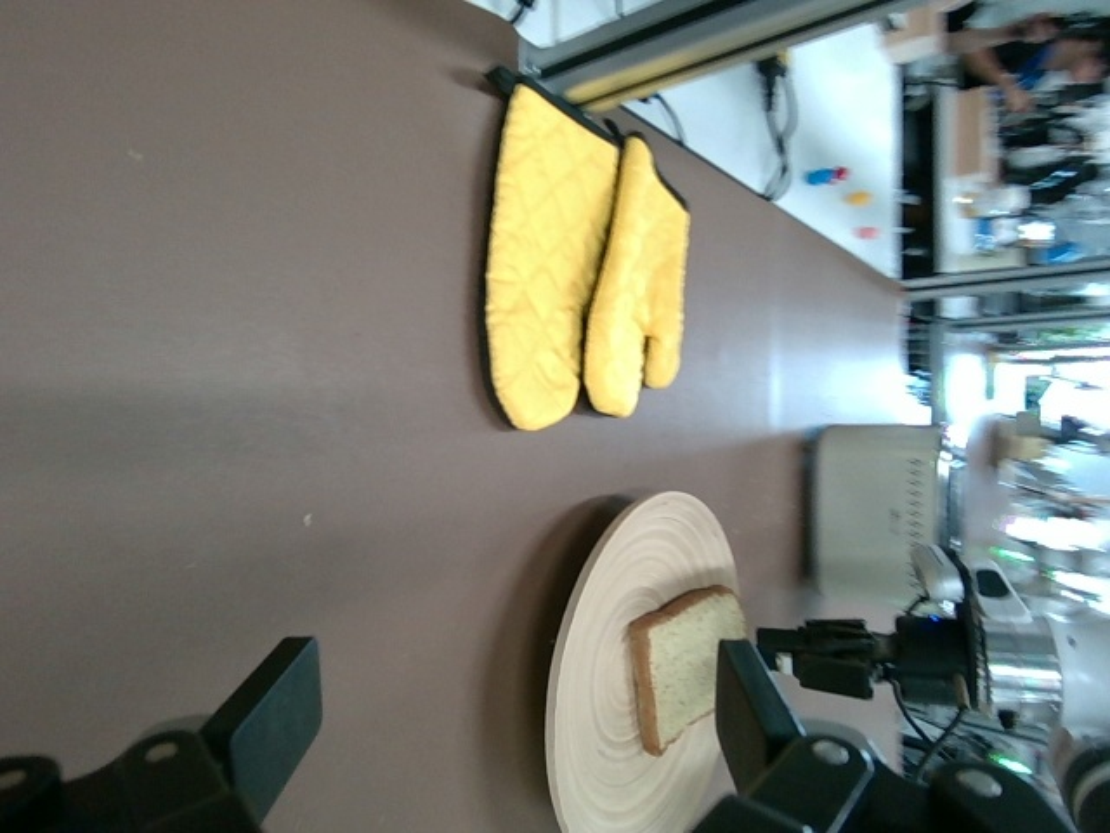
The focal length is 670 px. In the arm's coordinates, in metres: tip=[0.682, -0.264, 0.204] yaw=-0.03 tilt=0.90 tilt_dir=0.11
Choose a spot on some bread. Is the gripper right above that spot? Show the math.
Bread: pixel (672, 641)
Going straight down, the gripper lands at: (172, 578)
Error right in the picture ≈ 0.392 m
Error up in the picture ≈ -0.119 m
Picture right, in the arm's axes = (cos(yaw), sin(yaw)) = (cos(-0.03), sin(-0.03)) = (1.000, -0.030)
Picture up, in the arm's axes = (-sin(yaw), cos(yaw)) = (0.030, 1.000)
Move = error right × picture right + error up × picture up = 0.392 × (1.000, -0.030) + (-0.119) × (0.030, 1.000) = (0.388, -0.131) m
Target = tip + move = (0.682, -0.264) + (0.388, -0.131) = (1.070, -0.395) m
Length of the move = √(0.388² + (-0.131)²) = 0.410 m
Lined up (within 0.02 m)? 0.410 ≥ 0.02, so no
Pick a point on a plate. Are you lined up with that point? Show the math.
Plate: pixel (665, 547)
Going straight down, the gripper lands at: (172, 578)
Error right in the picture ≈ 0.401 m
Error up in the picture ≈ -0.040 m (as if seen from straight overhead; perspective puts the point's pixel above the landing spot)
Picture right, in the arm's axes = (cos(yaw), sin(yaw)) = (cos(-0.03), sin(-0.03)) = (1.000, -0.030)
Picture up, in the arm's axes = (-sin(yaw), cos(yaw)) = (0.030, 1.000)
Move = error right × picture right + error up × picture up = 0.401 × (1.000, -0.030) + (-0.040) × (0.030, 1.000) = (0.400, -0.052) m
Target = tip + move = (0.682, -0.264) + (0.400, -0.052) = (1.082, -0.316) m
Length of the move = √(0.400² + (-0.052)²) = 0.403 m
Lined up (within 0.02 m)? 0.403 ≥ 0.02, so no
